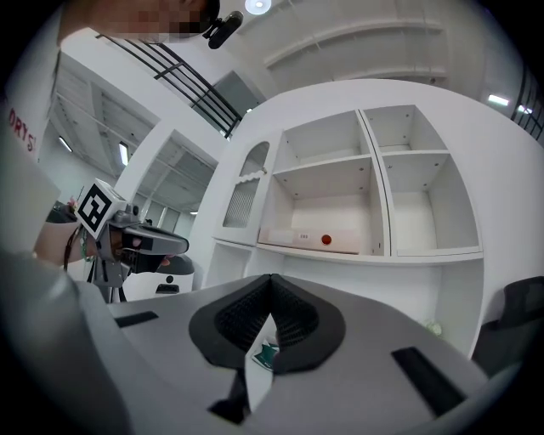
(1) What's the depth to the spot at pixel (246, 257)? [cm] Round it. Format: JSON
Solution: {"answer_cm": 75}
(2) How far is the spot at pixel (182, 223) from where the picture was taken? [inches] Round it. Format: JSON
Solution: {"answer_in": 206}
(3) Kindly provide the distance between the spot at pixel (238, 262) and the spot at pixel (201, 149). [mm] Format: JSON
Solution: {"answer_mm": 1611}
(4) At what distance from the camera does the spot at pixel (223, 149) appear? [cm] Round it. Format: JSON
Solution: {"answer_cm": 179}
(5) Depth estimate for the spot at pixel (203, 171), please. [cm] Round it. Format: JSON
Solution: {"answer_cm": 197}
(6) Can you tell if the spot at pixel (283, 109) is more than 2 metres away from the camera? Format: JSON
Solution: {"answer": false}
